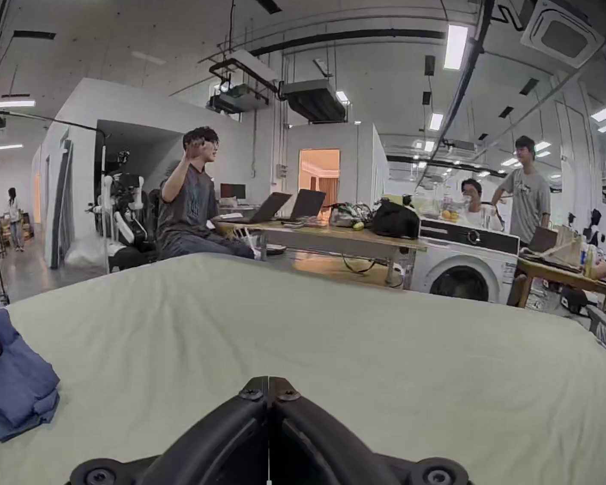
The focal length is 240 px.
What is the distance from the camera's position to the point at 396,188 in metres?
8.00

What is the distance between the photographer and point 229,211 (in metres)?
4.35

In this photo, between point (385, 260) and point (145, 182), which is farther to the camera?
point (145, 182)

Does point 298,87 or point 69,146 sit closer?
point 69,146

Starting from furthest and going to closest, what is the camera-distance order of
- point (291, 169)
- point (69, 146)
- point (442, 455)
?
point (291, 169), point (69, 146), point (442, 455)

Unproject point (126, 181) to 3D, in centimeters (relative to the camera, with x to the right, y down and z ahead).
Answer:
(-204.4, -79.5, 232.4)

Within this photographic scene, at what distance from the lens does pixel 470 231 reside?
3.433 feet

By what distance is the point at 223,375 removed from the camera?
0.33m

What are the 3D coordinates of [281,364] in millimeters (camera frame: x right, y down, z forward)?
(-33, 211, 386)

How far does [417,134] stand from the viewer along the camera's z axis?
24.758 ft

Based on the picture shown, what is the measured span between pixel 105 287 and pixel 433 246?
1.39 metres

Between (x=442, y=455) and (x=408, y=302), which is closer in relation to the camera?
(x=442, y=455)

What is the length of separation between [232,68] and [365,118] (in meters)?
4.98

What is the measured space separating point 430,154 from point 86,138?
9255mm

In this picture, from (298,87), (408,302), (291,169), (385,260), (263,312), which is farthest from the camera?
(291,169)

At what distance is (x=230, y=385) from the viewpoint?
314mm

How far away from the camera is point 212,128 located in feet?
16.49

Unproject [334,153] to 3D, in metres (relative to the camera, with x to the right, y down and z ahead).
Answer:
(0.854, -2.345, 6.186)

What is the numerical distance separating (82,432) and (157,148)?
19.013ft

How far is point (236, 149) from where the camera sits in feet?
18.87

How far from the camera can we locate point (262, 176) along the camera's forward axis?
19.814 ft

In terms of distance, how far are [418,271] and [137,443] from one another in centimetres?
127.3

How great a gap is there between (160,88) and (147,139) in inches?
79.23
